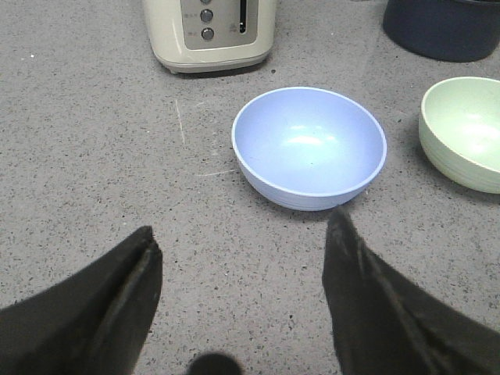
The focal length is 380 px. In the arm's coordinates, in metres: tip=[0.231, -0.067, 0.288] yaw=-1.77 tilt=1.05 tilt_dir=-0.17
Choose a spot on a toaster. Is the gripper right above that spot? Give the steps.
Toaster: pixel (197, 35)
Spot straight below the gripper: below the picture
Error right in the picture ≈ -0.061 m
Error up in the picture ≈ 0.334 m
Picture right, in the arm's axes = (cos(yaw), sin(yaw)) = (cos(-1.77), sin(-1.77)) = (-0.198, -0.980)
Picture up, in the arm's axes = (-sin(yaw), cos(yaw)) = (0.980, -0.198)
Move = error right × picture right + error up × picture up = -0.061 × (-0.198, -0.980) + 0.334 × (0.980, -0.198) = (0.339, -0.006) m
New position = tip + move = (0.231, -0.067) + (0.339, -0.006) = (0.570, -0.073) m
Distance to move = √(0.339² + (-0.006)²) = 0.339 m
Lined up (within 0.02 m)? 0.339 ≥ 0.02, so no
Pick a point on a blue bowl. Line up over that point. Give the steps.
Blue bowl: pixel (309, 148)
Spot straight below the gripper: below the picture
Error right in the picture ≈ 0.059 m
Error up in the picture ≈ 0.218 m
Picture right, in the arm's axes = (cos(yaw), sin(yaw)) = (cos(-1.77), sin(-1.77)) = (-0.198, -0.980)
Picture up, in the arm's axes = (-sin(yaw), cos(yaw)) = (0.980, -0.198)
Move = error right × picture right + error up × picture up = 0.059 × (-0.198, -0.980) + 0.218 × (0.980, -0.198) = (0.202, -0.101) m
New position = tip + move = (0.231, -0.067) + (0.202, -0.101) = (0.433, -0.168) m
Distance to move = √(0.202² + (-0.101)²) = 0.226 m
Lined up before the move (within 0.02 m)? 0.226 ≥ 0.02, so no
